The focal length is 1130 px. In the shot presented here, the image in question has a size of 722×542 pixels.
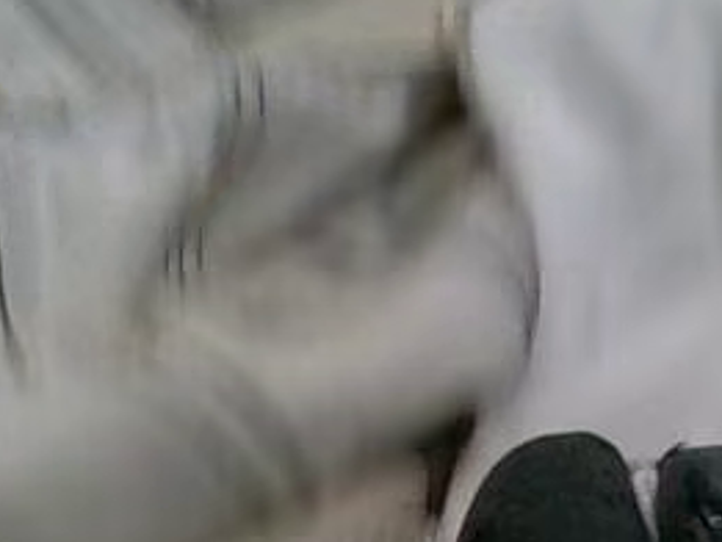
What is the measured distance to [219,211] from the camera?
19.2 centimetres

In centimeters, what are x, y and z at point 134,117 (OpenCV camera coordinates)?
(-3.6, -2.4, 19.3)

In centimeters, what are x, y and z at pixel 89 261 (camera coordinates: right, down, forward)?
(-3.6, -0.1, 15.9)

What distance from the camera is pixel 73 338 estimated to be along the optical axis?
0.143 meters

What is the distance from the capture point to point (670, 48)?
178 mm

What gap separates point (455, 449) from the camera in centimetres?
14.5

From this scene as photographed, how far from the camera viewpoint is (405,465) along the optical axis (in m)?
0.139

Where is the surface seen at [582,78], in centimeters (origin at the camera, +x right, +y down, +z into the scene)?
(3.5, -3.0, 17.8)

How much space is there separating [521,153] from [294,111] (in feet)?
0.181

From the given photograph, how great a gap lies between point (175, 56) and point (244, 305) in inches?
3.89

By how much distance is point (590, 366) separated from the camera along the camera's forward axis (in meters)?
0.150

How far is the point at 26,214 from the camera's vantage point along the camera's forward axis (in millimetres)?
163

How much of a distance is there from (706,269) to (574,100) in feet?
0.119

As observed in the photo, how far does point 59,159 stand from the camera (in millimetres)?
178

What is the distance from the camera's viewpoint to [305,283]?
0.635ft

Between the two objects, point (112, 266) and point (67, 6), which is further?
point (67, 6)

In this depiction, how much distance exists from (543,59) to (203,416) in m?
0.091

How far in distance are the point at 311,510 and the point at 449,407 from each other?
0.027 metres

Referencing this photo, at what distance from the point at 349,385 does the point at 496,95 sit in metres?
0.065
